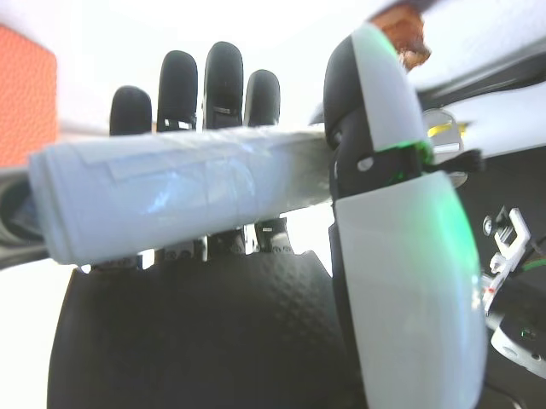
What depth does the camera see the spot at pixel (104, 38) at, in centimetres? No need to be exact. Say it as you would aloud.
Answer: eighteen centimetres
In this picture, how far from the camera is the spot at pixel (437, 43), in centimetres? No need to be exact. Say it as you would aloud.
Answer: twenty-one centimetres
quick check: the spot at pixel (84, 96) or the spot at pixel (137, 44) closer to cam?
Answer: the spot at pixel (137, 44)
